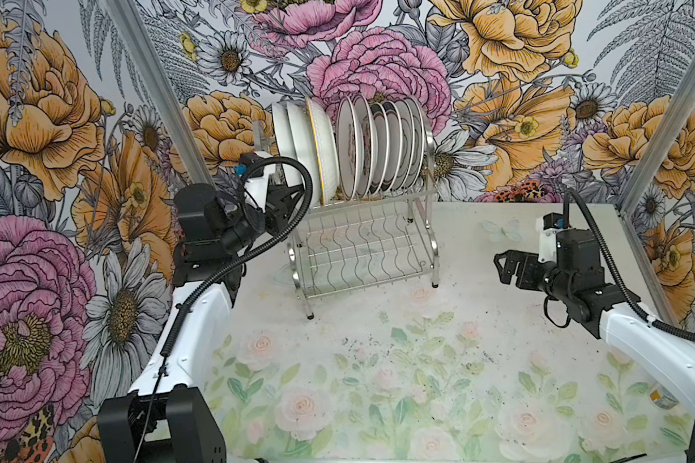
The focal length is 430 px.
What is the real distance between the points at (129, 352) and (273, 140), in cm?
55.3
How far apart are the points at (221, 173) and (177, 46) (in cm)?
35.3
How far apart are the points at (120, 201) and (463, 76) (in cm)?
77.2
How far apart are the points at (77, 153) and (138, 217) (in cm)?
20.1
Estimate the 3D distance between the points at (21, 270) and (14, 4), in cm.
38.7
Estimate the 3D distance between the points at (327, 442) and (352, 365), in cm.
16.3
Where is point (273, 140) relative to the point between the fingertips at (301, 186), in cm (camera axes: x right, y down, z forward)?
-3.0, -6.7, -6.2
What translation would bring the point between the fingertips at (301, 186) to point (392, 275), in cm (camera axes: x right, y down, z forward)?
15.6, 17.7, 25.3
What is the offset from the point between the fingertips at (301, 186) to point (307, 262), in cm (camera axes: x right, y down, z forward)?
-5.9, 14.9, 30.9
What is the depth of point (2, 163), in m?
0.60
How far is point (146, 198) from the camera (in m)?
0.95
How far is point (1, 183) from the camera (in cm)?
60.7
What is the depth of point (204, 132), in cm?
108.4
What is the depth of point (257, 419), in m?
0.86
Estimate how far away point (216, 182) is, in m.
1.21
